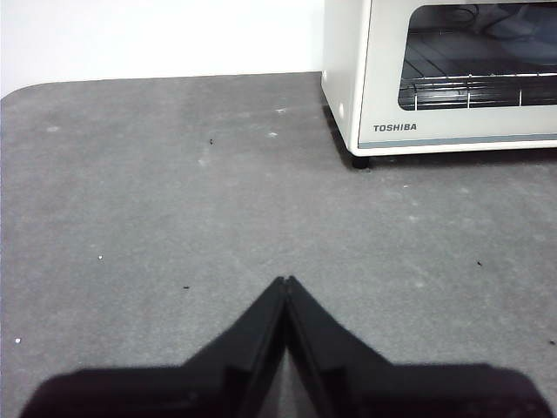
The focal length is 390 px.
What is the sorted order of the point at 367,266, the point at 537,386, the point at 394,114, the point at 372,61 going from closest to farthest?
1. the point at 537,386
2. the point at 367,266
3. the point at 372,61
4. the point at 394,114

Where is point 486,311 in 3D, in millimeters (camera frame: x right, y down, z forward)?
(133, 67, 262)

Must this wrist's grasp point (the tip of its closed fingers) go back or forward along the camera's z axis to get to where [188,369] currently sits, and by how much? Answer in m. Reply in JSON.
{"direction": "back", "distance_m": 0.066}

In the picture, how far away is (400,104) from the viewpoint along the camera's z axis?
0.363 m

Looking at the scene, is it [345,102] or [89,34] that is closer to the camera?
[345,102]

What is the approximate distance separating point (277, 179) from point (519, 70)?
0.242m

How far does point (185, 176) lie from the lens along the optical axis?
0.410m

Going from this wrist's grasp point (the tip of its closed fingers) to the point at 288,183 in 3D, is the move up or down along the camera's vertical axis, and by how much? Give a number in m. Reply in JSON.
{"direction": "up", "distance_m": 0.056}

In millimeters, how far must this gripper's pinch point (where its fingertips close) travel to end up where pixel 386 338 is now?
146

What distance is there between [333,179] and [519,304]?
197 mm

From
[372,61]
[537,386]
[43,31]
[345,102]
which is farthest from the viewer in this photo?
[43,31]

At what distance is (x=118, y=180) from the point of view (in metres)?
0.405

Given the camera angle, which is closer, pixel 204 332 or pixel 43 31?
pixel 204 332

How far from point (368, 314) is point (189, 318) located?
118 mm

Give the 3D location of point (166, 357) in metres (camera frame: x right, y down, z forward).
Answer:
(-0.071, 0.088, 0.237)

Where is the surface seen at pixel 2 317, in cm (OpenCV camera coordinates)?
(-18.8, 7.2, 26.3)

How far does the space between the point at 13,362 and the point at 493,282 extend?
0.316m

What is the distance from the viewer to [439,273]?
29.1 cm

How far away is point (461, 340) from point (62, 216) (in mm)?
336

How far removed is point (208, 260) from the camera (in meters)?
0.306

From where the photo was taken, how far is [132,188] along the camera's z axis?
0.392 metres

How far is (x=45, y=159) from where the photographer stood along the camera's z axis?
44.4cm

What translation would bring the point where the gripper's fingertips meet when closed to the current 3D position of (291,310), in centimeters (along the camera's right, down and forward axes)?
(0.1, -0.3, -1.7)

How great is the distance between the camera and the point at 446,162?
425 millimetres

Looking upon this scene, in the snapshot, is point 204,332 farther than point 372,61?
No

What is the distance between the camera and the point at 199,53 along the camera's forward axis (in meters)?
0.670

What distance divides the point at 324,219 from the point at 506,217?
157 millimetres
